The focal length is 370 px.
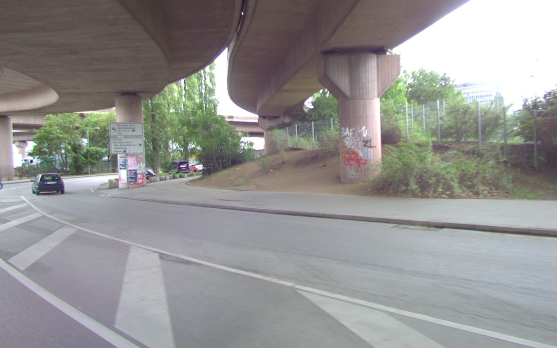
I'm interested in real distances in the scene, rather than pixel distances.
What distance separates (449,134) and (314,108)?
29.0m

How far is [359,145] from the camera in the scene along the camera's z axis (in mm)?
17175

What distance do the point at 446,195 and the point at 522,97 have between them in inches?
208

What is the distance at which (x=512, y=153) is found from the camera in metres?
15.1

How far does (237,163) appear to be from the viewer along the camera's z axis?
34539 millimetres

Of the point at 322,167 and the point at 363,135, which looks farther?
the point at 322,167

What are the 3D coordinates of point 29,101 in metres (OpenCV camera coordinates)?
(-27.02, -7.64, 40.34)

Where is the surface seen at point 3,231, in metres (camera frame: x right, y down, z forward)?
(-7.13, 1.44, 9.78)

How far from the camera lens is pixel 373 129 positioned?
17.3 m

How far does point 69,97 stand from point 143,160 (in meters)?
7.78

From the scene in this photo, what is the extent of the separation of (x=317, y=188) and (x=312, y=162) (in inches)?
235

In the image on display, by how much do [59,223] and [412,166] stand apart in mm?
11786

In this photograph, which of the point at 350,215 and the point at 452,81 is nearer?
the point at 350,215

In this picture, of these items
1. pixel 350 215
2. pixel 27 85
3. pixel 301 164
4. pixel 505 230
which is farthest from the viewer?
pixel 27 85

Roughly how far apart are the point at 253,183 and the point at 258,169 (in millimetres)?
4467

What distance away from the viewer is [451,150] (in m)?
17.4

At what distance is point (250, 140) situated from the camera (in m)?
33.2

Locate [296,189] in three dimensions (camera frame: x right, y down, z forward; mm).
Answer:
(865, 736, 17876)

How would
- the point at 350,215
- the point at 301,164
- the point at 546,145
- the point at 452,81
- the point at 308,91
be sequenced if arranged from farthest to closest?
the point at 452,81 → the point at 308,91 → the point at 301,164 → the point at 546,145 → the point at 350,215

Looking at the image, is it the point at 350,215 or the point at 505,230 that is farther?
the point at 350,215

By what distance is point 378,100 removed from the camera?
17592 millimetres

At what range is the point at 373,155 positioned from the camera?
56.7 feet

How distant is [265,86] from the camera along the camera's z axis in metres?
39.4
